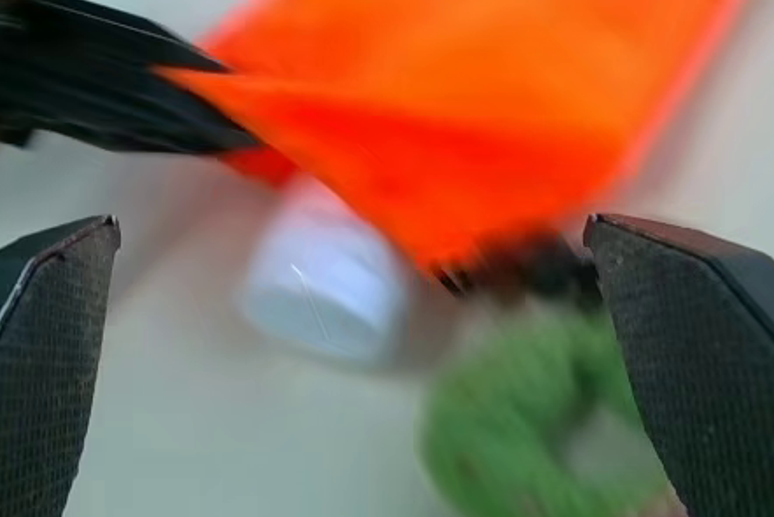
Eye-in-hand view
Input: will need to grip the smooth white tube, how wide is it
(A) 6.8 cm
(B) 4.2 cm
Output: B
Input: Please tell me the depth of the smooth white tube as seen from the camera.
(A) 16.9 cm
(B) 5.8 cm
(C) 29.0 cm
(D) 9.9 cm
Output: A
